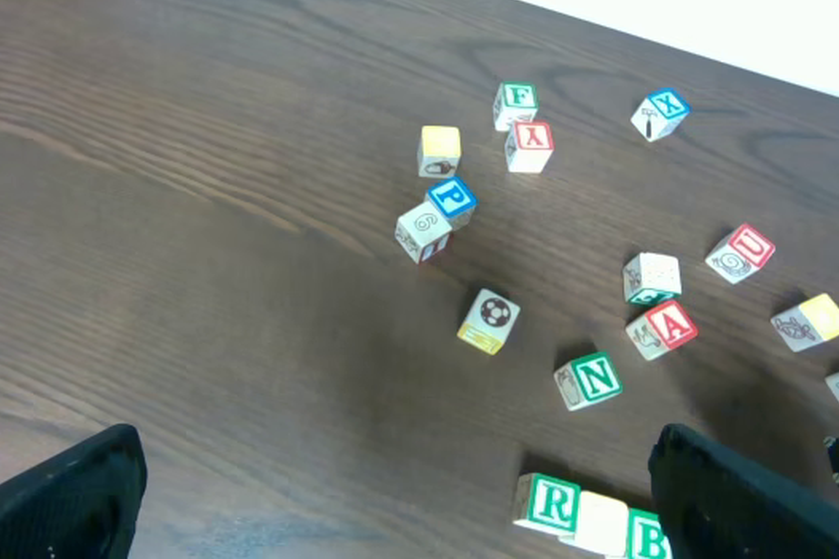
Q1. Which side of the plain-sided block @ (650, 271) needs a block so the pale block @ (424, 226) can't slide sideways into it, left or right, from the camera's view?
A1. left

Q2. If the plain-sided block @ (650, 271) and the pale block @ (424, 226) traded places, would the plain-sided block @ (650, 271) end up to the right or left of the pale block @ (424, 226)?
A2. left

